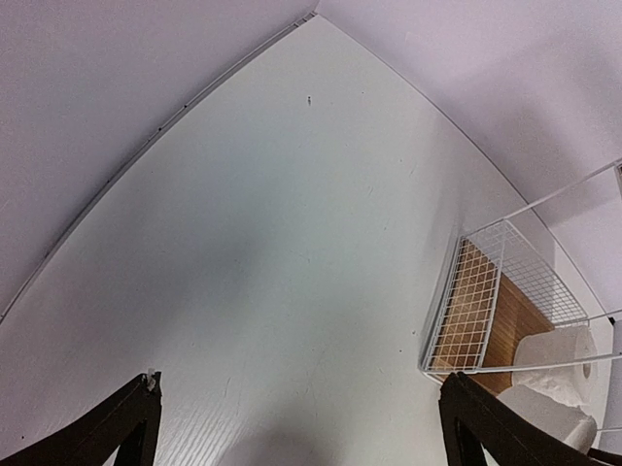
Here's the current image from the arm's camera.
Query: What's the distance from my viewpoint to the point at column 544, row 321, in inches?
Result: 17.7in
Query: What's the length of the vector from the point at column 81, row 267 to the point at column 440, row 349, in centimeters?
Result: 37.6cm
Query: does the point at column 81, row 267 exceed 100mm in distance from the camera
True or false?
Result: True
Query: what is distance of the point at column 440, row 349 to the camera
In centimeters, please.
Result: 33.9cm
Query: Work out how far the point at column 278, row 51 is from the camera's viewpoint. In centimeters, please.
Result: 40.5cm
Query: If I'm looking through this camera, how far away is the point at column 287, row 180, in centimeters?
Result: 34.3cm
